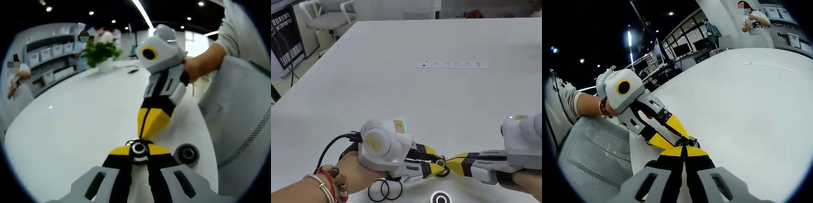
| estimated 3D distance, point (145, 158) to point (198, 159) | 3.1 in |
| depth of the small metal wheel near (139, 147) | 4.7 in |
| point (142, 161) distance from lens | 4.1 in |
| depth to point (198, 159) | 3.5 in |
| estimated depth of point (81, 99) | 12.0 in |
